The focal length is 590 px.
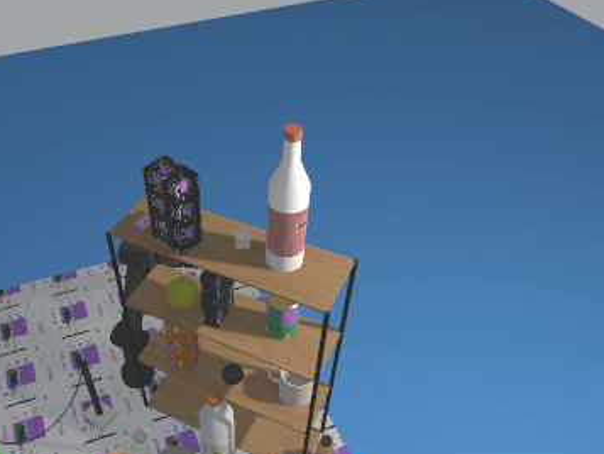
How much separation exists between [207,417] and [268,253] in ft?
1.61

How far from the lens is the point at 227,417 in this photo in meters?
1.40

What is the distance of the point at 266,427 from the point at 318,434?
0.494 feet

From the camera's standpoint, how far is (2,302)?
1935mm

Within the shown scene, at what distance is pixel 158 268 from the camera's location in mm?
1477

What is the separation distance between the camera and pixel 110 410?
164.1 centimetres

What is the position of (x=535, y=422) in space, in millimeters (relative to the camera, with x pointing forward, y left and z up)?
(2623, -996, -848)

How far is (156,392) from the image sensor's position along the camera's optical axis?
1713 mm

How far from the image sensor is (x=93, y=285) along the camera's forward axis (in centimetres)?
202.7

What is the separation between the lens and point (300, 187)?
1059mm

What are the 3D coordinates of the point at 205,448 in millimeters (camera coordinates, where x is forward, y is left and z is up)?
(1468, 249, -573)

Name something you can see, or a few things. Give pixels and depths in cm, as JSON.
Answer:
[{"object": "mug", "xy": [290, 392], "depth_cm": 142.2}, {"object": "bottle", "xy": [288, 205], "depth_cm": 107.1}]

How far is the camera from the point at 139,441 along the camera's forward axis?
1.56 m
